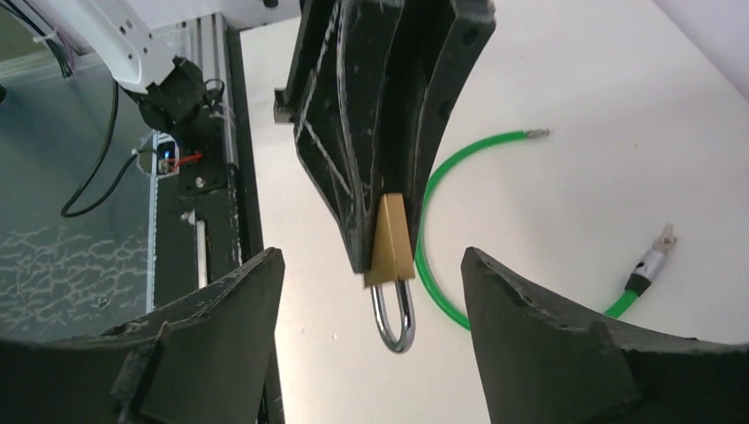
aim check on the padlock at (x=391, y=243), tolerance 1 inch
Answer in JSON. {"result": true}
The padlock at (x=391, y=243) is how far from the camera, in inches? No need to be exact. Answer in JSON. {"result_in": 7}
